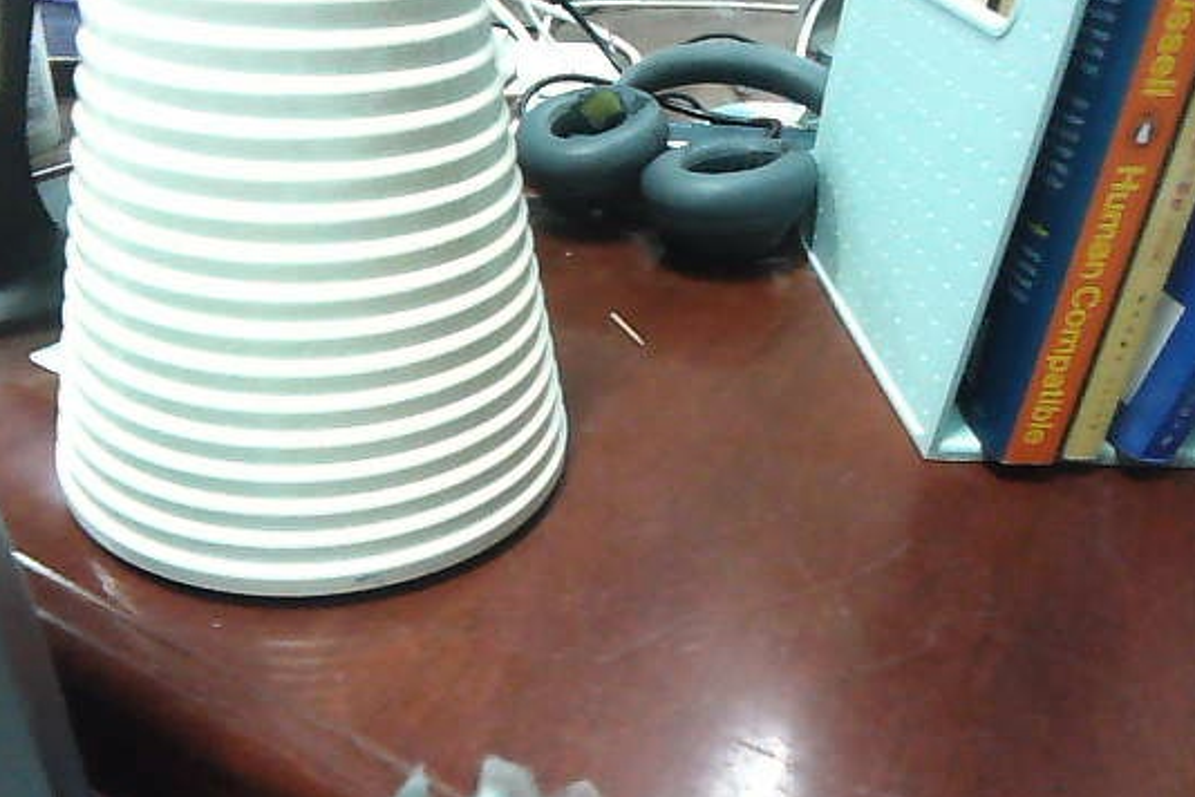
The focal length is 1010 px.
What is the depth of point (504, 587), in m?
0.309
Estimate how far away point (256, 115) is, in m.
0.250
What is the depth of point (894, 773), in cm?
25.8
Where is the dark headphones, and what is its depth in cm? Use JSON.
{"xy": [676, 155], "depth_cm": 50.2}
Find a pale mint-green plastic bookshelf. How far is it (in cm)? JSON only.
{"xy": [945, 171], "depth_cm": 37.2}
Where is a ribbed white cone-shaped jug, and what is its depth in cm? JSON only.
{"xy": [296, 238], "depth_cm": 26.2}
